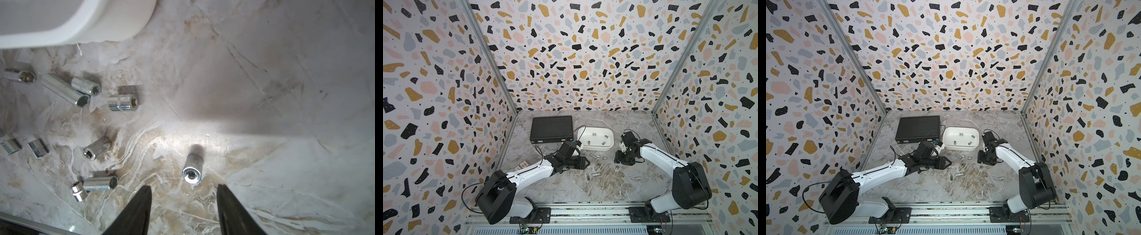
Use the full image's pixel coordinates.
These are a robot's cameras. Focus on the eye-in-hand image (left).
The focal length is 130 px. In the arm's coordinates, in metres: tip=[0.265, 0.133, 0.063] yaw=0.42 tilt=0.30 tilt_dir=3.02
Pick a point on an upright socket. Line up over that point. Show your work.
Upright socket: pixel (191, 169)
Where the gripper would land: (197, 153)
Gap right in the image ≈ -0.003 m
Gap up in the image ≈ -0.006 m
Image right, in the arm's axes = (cos(yaw), sin(yaw)) = (cos(0.42), sin(0.42)) = (0.913, 0.408)
Image up, in the arm's axes = (-sin(yaw), cos(yaw)) = (-0.408, 0.913)
Move = gap right × image right + gap up × image up = -0.003 × (0.913, 0.408) + (-0.006) × (-0.408, 0.913) = (0.000, -0.007) m
Goal = tip + move = (0.265, 0.133) + (0.000, -0.007) = (0.265, 0.126) m
Distance to move = √(0.000² + (-0.007)²) = 0.007 m
Lined up already (within 0.02 m)? 0.007 < 0.02, so yes
